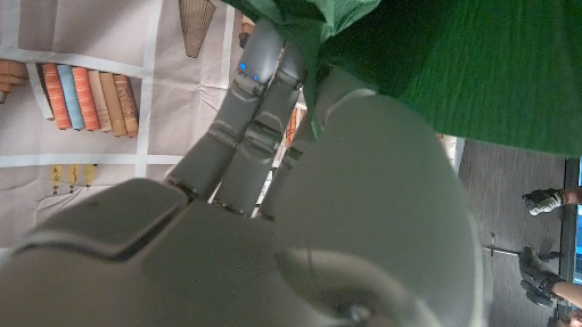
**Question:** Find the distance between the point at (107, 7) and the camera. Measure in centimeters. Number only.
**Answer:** 45.4

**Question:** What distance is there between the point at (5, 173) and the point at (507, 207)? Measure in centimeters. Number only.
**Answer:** 222.1

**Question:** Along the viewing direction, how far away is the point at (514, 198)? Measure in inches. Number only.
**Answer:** 62.3

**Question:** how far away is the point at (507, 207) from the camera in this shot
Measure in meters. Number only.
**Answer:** 1.605

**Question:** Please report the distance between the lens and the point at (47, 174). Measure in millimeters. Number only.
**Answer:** 433

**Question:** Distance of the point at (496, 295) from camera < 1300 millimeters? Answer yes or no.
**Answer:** No

